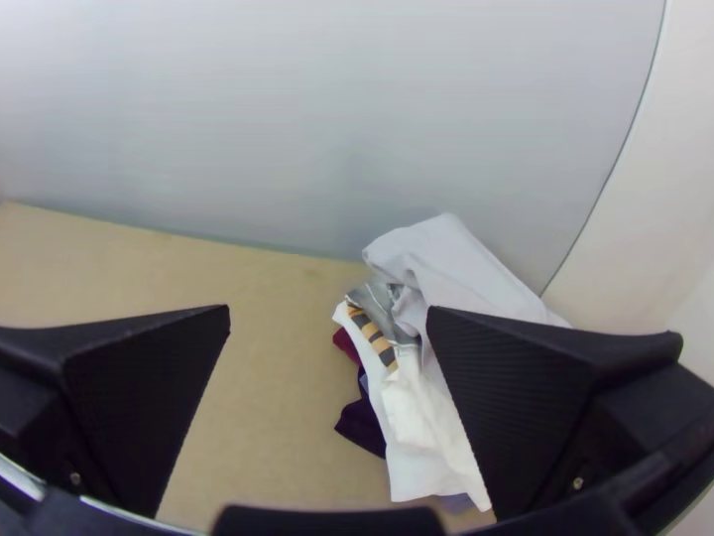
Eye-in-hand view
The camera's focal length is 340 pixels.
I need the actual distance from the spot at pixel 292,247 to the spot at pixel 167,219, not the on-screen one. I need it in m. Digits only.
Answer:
0.273
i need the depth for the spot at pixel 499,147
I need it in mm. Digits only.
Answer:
534
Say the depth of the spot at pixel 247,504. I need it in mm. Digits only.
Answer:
314
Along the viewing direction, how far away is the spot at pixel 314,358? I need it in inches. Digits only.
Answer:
18.8
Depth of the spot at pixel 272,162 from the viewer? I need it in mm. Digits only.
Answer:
548
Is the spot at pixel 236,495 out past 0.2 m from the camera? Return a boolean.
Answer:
True
